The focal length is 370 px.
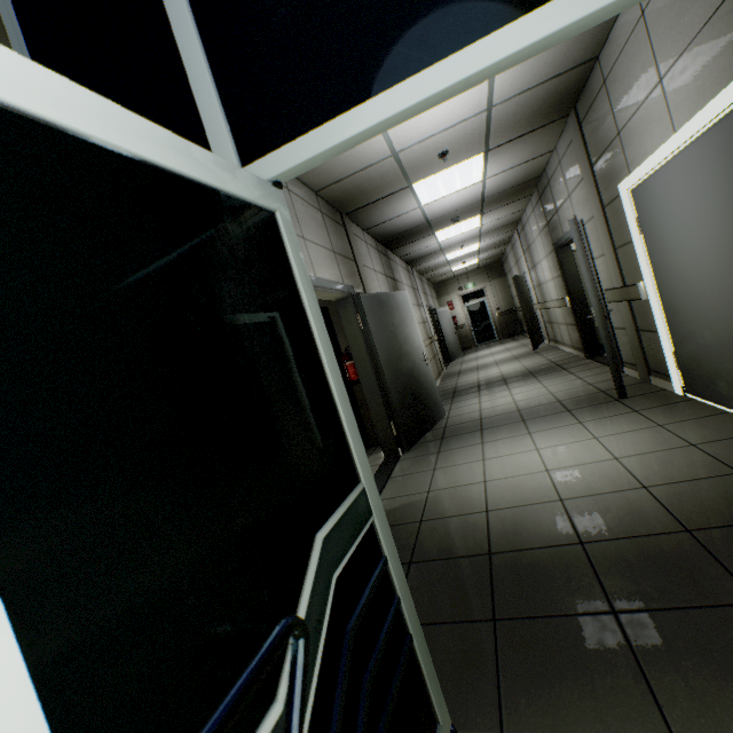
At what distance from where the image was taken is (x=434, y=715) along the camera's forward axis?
1.25 meters

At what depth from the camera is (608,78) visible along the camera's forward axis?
3.31 meters

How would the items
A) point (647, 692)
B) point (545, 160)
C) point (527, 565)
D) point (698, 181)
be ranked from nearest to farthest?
point (647, 692)
point (527, 565)
point (698, 181)
point (545, 160)

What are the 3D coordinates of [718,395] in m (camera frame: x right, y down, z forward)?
(2.95, 0.24, 3.07)

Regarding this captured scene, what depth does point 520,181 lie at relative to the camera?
615cm

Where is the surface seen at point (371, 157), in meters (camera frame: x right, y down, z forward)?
(0.05, -2.20, 3.86)

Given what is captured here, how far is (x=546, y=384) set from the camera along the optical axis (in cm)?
580

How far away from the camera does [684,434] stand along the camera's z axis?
287cm

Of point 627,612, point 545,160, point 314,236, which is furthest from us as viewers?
point 545,160

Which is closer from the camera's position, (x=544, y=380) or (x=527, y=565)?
(x=527, y=565)

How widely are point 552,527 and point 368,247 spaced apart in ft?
16.5

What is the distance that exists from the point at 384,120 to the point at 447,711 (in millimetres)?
1963

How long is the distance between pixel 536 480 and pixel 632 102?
323cm

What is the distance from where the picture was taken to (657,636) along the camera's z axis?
1.40m

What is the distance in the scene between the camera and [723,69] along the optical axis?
2109mm

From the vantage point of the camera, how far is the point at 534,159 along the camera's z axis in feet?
17.6

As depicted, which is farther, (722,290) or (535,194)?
(535,194)

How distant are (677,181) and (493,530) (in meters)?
2.94

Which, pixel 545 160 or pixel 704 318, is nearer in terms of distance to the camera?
pixel 704 318

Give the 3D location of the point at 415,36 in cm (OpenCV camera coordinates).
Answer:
(13, -91, 101)

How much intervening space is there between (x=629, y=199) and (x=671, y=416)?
2.09m

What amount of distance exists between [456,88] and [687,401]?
3883 millimetres

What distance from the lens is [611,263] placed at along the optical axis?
14.4ft
